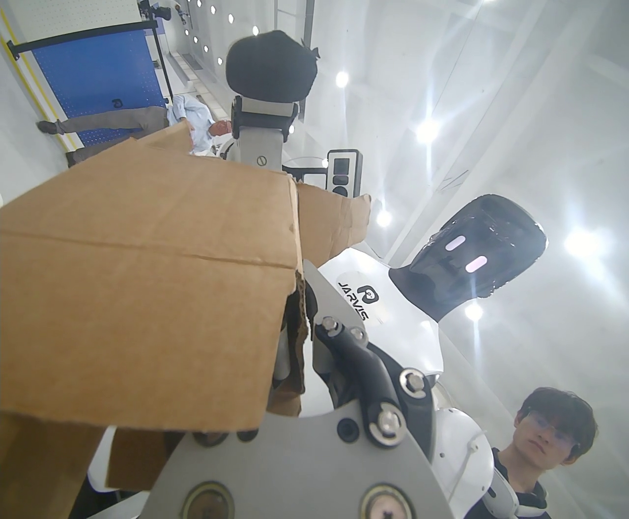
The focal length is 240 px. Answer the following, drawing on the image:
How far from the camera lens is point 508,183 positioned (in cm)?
309.0

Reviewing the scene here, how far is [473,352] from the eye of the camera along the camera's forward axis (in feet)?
12.103

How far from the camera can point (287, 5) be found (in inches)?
162.29

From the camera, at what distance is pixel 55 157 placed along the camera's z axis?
1974mm

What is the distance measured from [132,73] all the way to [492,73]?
4.374m

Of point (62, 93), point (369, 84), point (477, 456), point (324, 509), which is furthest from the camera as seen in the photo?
point (369, 84)

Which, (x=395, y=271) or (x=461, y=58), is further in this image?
(x=461, y=58)

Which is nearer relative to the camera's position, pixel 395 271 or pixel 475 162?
pixel 395 271

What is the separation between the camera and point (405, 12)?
321.7 centimetres

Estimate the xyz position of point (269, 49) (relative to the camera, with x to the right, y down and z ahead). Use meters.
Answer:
(-0.020, -0.136, 0.143)

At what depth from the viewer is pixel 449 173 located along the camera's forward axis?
12.554ft

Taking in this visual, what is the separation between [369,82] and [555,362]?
16.631 ft

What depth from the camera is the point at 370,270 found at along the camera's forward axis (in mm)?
412

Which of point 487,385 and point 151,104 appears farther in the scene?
point 487,385

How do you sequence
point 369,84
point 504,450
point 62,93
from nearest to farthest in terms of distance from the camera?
point 504,450, point 62,93, point 369,84

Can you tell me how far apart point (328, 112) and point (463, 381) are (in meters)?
5.649

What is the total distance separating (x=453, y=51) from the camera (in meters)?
3.112

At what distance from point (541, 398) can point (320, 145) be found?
557.1cm

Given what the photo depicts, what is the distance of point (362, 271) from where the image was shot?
40.0cm

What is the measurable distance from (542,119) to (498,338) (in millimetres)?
3002

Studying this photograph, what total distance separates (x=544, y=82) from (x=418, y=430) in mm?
4554

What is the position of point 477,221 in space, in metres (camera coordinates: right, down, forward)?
(0.312, -0.074, 0.402)

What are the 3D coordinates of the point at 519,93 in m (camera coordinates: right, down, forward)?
(2.921, -2.278, 2.853)
